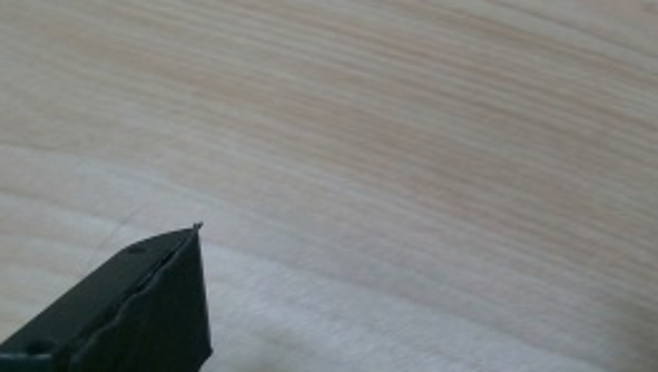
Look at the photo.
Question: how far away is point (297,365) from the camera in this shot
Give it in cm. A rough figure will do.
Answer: 11 centimeters, roughly.

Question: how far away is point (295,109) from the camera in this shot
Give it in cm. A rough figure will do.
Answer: 14 centimeters, roughly.

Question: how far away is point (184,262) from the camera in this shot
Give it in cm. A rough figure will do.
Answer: 8 centimeters, roughly.

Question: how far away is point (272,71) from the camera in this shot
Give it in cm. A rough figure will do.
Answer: 15 centimeters, roughly.

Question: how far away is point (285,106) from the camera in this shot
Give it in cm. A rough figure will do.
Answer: 14 centimeters, roughly.

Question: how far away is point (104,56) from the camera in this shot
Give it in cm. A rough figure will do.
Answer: 16 centimeters, roughly.

